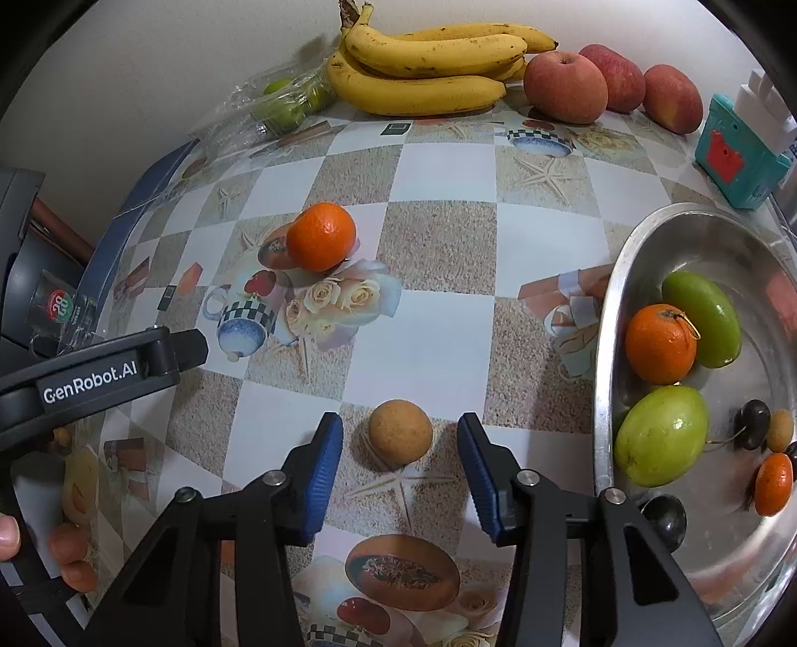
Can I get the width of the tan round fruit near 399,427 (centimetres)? 2.5 cm.
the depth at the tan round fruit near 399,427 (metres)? 0.114 m.
